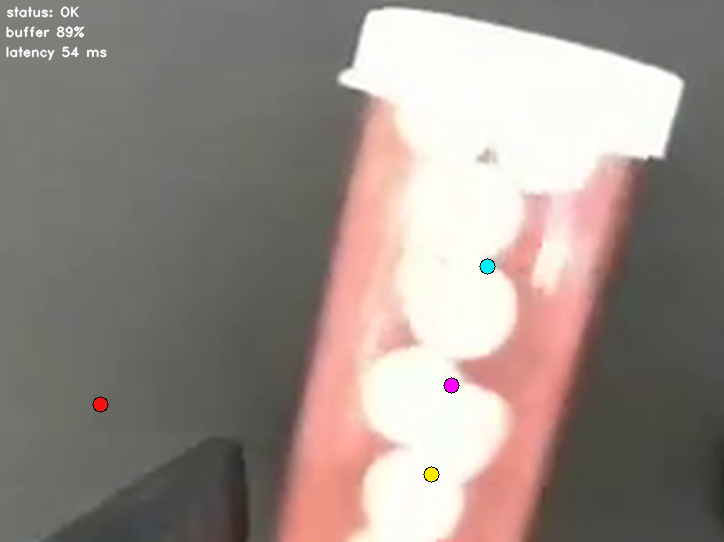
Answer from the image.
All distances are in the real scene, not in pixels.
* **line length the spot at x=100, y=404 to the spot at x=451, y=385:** 4.5 centimetres
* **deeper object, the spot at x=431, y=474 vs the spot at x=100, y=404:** the spot at x=100, y=404
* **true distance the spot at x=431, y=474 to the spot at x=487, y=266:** 1.9 centimetres
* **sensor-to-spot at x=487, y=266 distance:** 8.9 centimetres
